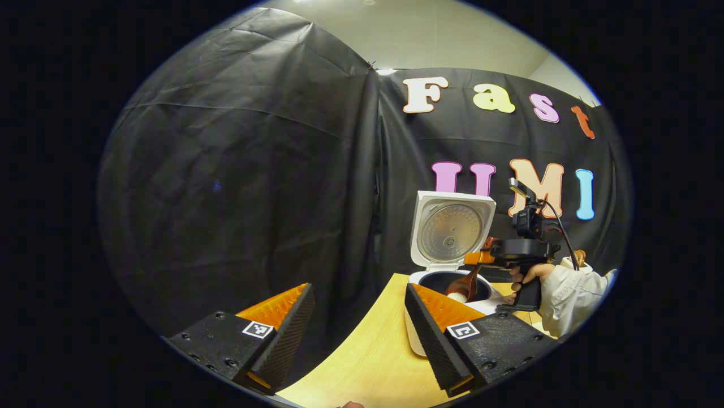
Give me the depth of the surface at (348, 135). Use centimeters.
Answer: approximately 67.3 centimeters
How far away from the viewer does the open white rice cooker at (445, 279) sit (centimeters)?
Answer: approximately 47.7 centimeters
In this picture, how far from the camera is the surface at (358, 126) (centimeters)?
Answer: approximately 77.6 centimeters
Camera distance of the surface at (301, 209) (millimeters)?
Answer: approximately 475 millimeters
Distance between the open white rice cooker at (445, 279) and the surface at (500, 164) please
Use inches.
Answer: approximately 24.5 inches
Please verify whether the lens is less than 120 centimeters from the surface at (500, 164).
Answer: yes
